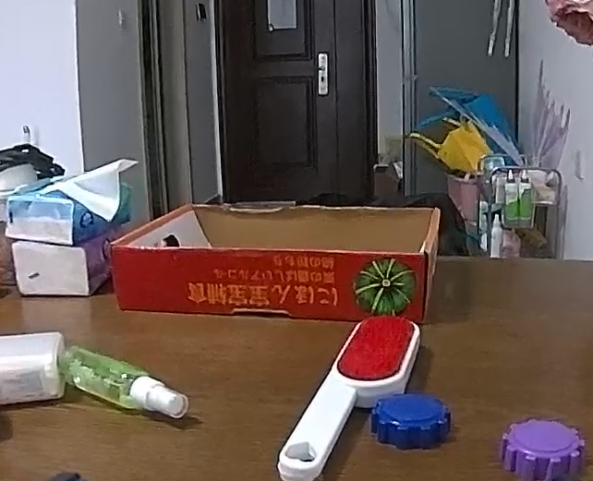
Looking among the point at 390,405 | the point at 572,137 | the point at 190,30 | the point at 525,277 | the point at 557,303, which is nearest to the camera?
the point at 390,405

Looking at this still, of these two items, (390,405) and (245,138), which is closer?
(390,405)

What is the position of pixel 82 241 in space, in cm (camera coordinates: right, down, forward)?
(-24.5, -0.2, 76.6)

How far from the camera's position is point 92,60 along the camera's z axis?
310.6 centimetres

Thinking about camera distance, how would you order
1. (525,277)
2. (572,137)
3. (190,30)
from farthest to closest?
(190,30) > (572,137) > (525,277)

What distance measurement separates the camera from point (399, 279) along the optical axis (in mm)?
637

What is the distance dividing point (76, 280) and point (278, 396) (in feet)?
1.188

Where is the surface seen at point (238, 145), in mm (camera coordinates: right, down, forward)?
(-436, -722, 5174)

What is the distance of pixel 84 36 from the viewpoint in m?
3.010

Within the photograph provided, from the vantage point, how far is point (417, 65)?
319.2 cm

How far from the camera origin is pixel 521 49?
9.939 feet

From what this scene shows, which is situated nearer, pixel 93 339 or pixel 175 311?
pixel 93 339

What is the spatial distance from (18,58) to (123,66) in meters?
0.653

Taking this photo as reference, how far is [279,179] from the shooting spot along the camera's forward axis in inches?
204.41

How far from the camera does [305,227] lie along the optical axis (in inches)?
34.71

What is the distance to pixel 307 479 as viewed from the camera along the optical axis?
386 mm

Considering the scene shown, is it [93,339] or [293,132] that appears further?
[293,132]

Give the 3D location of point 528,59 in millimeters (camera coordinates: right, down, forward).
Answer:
(1006, -814, 2837)

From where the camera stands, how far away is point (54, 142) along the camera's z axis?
3024 mm

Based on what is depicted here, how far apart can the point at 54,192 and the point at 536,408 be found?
57.0cm

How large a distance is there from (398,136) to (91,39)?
257.5cm

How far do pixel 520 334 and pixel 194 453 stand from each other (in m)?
0.332

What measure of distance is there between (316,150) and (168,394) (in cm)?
470.9
